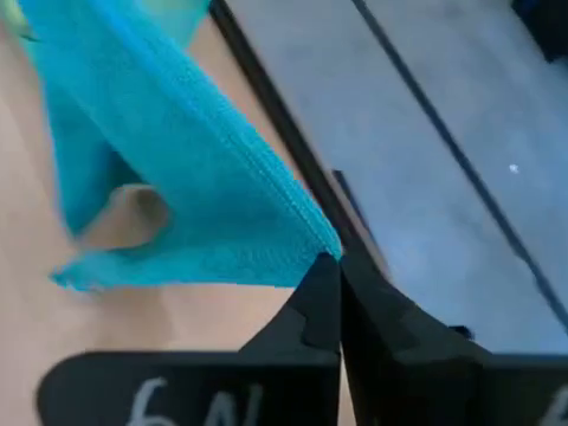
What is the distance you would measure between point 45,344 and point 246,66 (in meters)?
0.356

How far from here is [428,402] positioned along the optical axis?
0.046 m

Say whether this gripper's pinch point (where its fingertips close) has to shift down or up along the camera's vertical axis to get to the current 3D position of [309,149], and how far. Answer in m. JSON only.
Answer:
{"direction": "up", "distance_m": 0.094}

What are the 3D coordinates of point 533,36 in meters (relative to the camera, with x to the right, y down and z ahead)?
(1.602, -1.137, 2.411)

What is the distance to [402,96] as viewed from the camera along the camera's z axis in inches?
72.10

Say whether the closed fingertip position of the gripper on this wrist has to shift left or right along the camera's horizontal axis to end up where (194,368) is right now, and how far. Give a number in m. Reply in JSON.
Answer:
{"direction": "left", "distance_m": 0.021}

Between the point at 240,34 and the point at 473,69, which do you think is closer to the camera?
the point at 240,34

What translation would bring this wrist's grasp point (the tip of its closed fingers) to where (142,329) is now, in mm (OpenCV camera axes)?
(-138, 84, 232)

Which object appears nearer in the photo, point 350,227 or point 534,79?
point 350,227

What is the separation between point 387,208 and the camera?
1582 millimetres

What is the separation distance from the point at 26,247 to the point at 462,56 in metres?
2.319

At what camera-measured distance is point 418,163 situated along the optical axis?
5.656ft

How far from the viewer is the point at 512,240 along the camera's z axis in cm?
177.2

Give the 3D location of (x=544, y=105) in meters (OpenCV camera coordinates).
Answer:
(1.539, -0.632, 2.212)

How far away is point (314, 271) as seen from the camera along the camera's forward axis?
0.302 ft

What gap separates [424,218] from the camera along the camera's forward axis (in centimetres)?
163.3

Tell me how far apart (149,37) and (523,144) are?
234.3 centimetres

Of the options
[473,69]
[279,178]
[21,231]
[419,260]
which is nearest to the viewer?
[279,178]

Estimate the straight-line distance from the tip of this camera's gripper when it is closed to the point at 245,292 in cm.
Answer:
28.7

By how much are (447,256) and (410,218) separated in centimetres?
23.1

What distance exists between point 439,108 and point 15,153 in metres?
1.906

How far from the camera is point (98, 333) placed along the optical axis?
32.8cm

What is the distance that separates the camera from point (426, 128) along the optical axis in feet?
5.957

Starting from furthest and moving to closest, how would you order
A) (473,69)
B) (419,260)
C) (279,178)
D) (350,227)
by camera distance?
1. (473,69)
2. (419,260)
3. (350,227)
4. (279,178)

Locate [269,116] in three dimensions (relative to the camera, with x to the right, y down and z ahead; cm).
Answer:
(-1.7, -11.5, 46.0)

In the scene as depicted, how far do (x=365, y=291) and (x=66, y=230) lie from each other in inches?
13.14

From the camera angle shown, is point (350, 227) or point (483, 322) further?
point (483, 322)
